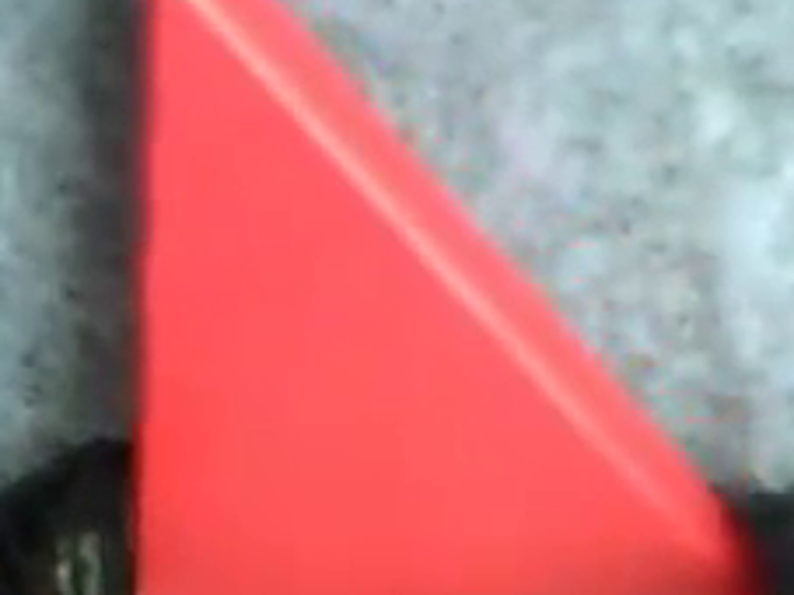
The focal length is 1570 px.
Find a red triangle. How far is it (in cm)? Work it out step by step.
Position in the image: (435, 565)
Edges: (141, 429), (672, 447)
Size in the image = √((672 - 141)² + (447 - 429)²) = 531 px
Real size ≈ 3.6 cm
Depth = focal length · real size / size in the image = 1570 · 3.6 / 531 = 10.6 cm
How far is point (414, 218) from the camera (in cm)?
9.8
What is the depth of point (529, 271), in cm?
10.7
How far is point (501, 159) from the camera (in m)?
0.103
